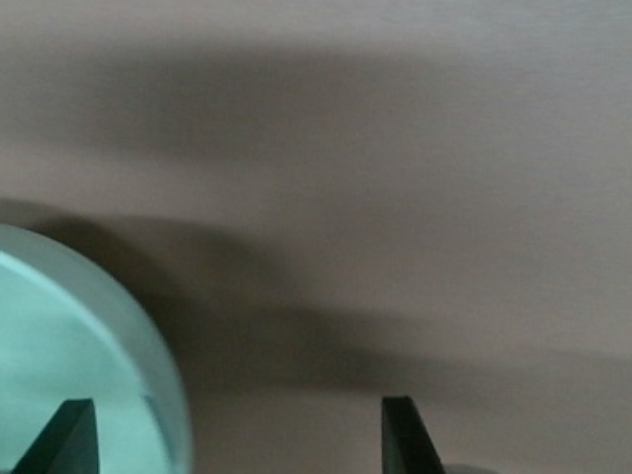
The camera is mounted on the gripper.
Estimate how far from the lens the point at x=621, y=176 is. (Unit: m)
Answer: about 0.180 m
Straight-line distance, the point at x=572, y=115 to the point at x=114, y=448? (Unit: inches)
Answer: about 6.7 in
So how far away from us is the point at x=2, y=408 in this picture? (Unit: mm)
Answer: about 215 mm
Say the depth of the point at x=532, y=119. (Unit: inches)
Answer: about 7.0 in
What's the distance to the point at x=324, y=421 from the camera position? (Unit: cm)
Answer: about 21.3 cm
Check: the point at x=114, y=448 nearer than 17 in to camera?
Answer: yes
